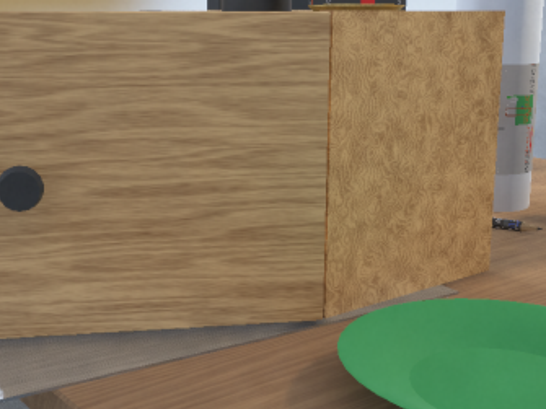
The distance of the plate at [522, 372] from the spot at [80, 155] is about 291mm.
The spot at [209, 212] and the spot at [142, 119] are 74mm apart.
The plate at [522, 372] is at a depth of 502mm.
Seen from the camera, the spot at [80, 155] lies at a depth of 513mm.
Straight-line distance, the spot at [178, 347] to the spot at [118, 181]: 111mm.
